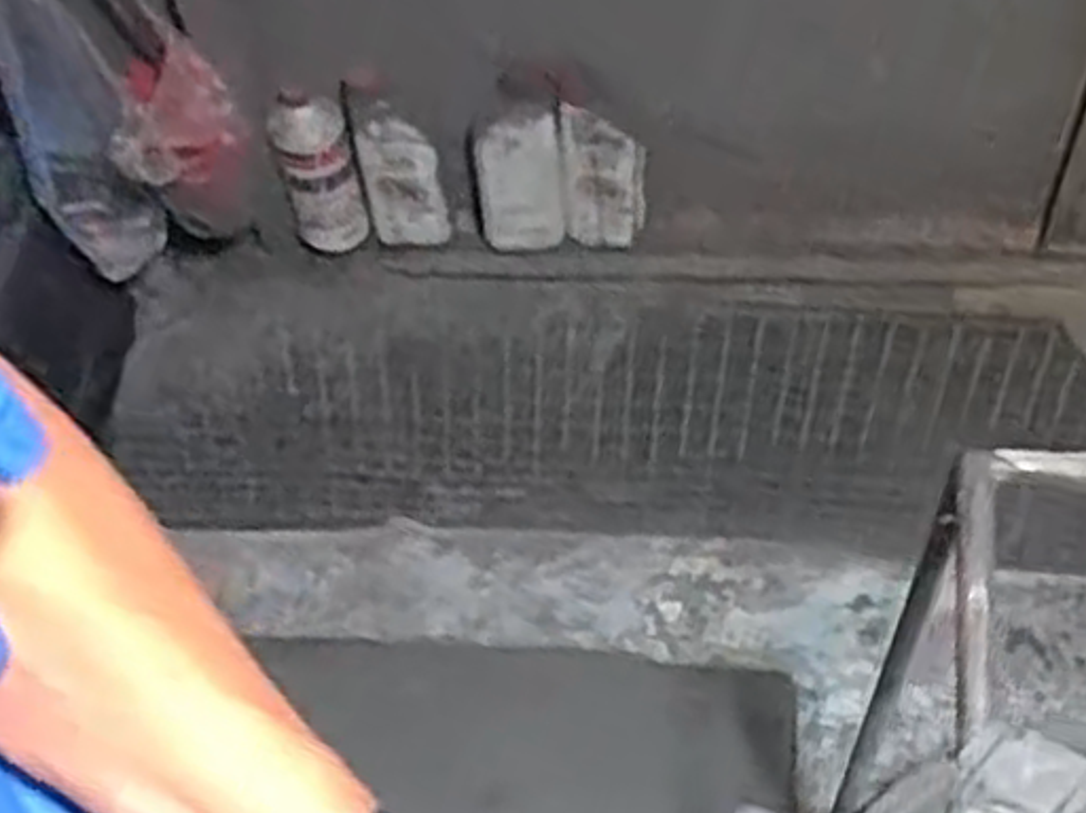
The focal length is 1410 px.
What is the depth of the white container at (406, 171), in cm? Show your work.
Edges: (382, 98), (419, 252)
Real size ≈ 18.4 cm
Size in the image = √((419 - 382)² + (252 - 98)²) = 158 px
Distance from the camera = focal length × real size / size in the image = 1410 × 18.4 / 158 = 164.2 cm
